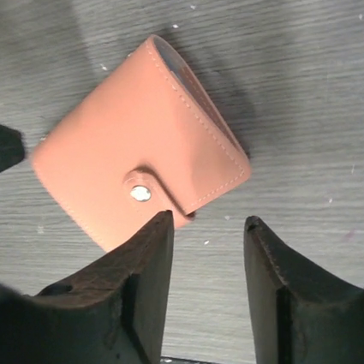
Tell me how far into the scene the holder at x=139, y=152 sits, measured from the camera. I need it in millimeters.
177
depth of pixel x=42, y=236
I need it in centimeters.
27.0
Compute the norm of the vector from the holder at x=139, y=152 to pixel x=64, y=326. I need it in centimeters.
13.3
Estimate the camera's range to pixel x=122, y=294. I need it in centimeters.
7.3
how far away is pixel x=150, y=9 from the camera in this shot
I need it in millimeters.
168
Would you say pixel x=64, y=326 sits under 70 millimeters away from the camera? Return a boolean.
true
